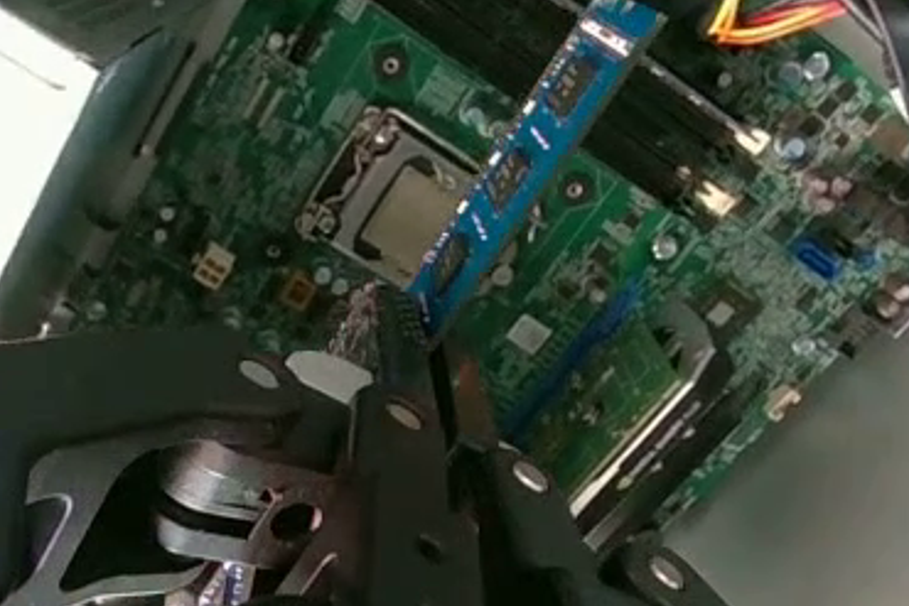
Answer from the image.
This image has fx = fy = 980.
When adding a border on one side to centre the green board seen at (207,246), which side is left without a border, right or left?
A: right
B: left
A
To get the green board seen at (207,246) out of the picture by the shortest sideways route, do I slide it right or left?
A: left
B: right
A
